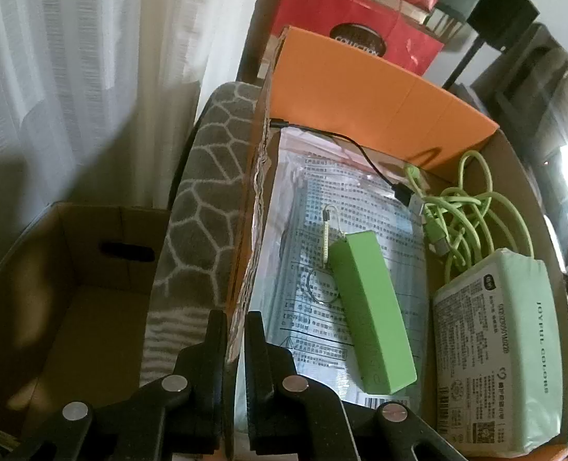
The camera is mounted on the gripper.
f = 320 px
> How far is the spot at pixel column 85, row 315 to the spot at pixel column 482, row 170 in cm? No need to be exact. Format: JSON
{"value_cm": 53}
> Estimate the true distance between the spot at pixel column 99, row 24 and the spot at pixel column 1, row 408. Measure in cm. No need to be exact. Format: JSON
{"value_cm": 41}
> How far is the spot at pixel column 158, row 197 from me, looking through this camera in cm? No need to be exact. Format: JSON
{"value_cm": 42}
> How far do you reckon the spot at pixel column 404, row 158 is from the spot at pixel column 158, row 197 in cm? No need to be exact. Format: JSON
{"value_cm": 32}
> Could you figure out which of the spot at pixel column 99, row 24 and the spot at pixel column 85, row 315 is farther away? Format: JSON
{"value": "spot at pixel column 85, row 315"}
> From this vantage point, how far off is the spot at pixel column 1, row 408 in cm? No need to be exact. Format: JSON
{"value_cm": 21}
